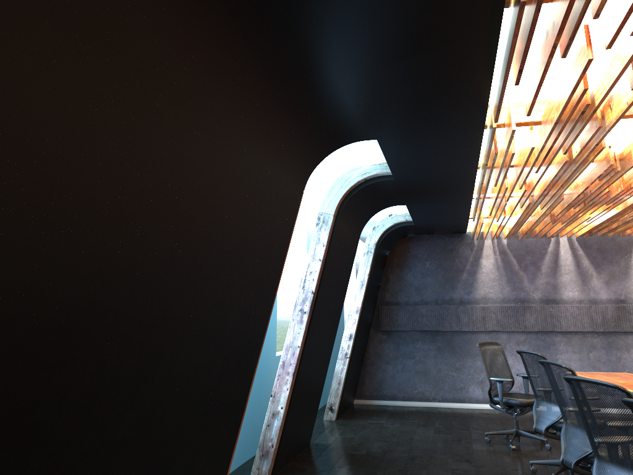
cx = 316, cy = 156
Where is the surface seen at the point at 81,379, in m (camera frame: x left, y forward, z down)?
(0.98, 2.27, 0.93)

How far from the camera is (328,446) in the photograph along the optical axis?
684 centimetres

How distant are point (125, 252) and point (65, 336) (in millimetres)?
415

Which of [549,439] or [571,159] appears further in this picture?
[549,439]

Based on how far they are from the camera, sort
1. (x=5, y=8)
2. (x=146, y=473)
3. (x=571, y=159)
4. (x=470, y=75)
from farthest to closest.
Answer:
(x=571, y=159) → (x=470, y=75) → (x=146, y=473) → (x=5, y=8)

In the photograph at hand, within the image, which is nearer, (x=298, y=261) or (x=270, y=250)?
(x=270, y=250)

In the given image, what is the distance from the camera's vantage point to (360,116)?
13.4 ft

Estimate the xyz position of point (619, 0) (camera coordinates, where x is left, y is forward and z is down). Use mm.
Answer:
(-1414, 2534, -728)

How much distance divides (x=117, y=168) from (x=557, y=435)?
5363mm

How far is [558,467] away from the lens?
19.2ft

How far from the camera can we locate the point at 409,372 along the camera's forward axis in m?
9.92

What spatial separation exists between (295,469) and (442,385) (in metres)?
4.71

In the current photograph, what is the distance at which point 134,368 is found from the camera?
2.64 meters

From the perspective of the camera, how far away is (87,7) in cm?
190

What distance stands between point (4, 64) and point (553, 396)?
587 centimetres

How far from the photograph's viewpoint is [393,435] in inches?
291

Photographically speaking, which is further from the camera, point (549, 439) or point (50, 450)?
point (549, 439)

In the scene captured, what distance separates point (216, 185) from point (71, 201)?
1137 mm

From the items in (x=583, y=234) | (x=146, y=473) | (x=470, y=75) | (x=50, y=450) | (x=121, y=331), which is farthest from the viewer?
(x=583, y=234)

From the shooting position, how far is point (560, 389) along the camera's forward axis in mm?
4625

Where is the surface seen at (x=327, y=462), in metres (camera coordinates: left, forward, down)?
(-0.12, 6.07, 3.43)

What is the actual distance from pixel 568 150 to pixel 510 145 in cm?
45

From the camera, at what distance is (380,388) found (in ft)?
32.7
